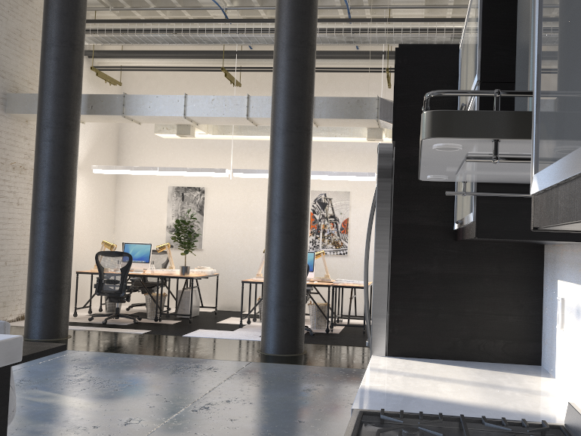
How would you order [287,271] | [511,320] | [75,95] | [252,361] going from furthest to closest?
[75,95]
[287,271]
[252,361]
[511,320]

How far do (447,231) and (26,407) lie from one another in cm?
391

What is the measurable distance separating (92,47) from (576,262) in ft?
37.5

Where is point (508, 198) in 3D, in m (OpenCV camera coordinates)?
(0.59, -0.05, 1.79)

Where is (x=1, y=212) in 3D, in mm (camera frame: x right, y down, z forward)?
(-4091, -81, 9721)

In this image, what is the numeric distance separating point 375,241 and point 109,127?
10966 millimetres

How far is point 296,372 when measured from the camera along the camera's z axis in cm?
694

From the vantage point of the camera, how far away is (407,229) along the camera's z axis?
8.99 feet

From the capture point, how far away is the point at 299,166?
8.08 metres

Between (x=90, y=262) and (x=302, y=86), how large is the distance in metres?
6.19

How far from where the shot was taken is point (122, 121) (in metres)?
9.87

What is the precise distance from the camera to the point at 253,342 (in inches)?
352

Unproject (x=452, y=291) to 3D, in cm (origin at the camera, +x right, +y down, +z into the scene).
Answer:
(66, 30, 270)

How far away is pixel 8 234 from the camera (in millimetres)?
9915

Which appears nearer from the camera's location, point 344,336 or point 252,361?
point 252,361

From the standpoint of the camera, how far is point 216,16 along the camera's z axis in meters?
11.7

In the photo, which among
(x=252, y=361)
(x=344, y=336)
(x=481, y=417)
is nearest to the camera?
(x=481, y=417)

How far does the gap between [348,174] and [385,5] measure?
2739mm

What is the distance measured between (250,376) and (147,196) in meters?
7.22

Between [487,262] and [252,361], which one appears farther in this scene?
[252,361]

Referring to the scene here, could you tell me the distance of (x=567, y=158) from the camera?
692 mm

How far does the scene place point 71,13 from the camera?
8741 millimetres
